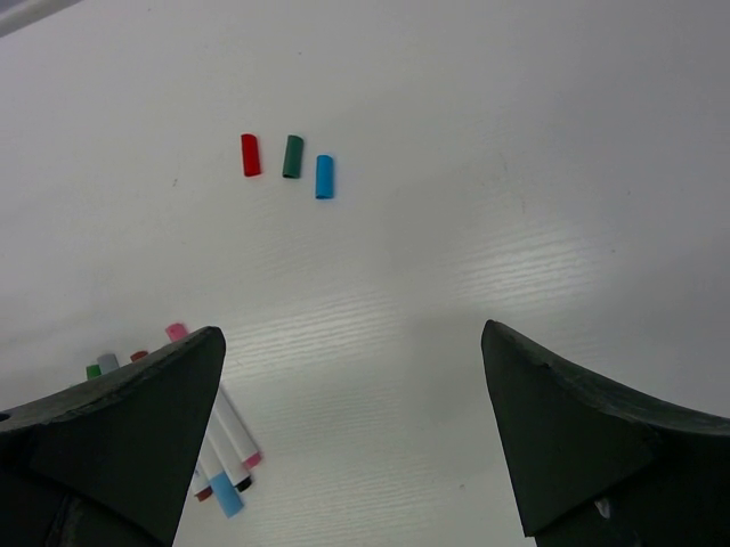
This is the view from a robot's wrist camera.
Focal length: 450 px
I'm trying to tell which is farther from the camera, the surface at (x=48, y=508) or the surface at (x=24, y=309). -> The surface at (x=24, y=309)
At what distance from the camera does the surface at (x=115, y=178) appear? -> ~0.373 meters
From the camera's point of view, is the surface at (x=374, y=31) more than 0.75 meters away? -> No
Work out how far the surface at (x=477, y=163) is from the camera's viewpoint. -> ~0.305 meters
